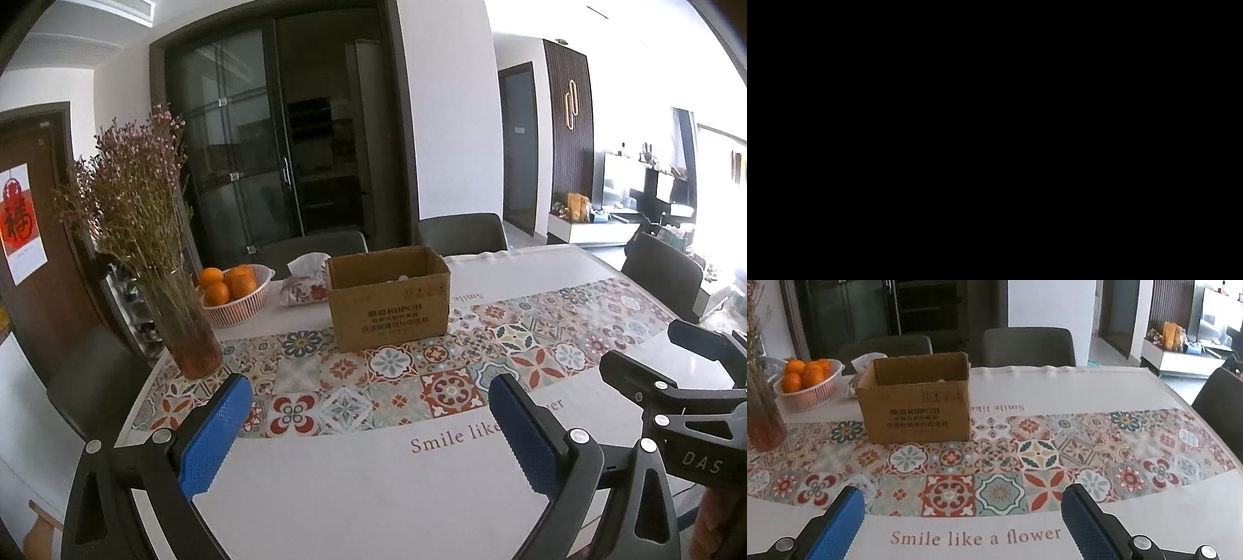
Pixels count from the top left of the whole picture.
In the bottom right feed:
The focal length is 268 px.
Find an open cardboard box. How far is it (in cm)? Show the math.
Pixel: (917, 398)
Opposite edges: (858, 401), (968, 396)
Span in the image = sqrt((968 - 858)^2 + (401 - 396)^2) = 110 px
Physical span: about 23.1 cm
Depth = focal length * physical span / span in the image = 268 * 23.1 / 110 = 56.3 cm
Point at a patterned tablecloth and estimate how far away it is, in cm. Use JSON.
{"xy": [966, 488], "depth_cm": 48.3}
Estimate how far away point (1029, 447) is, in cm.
56.8
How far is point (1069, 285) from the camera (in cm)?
147.4
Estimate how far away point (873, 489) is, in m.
0.486
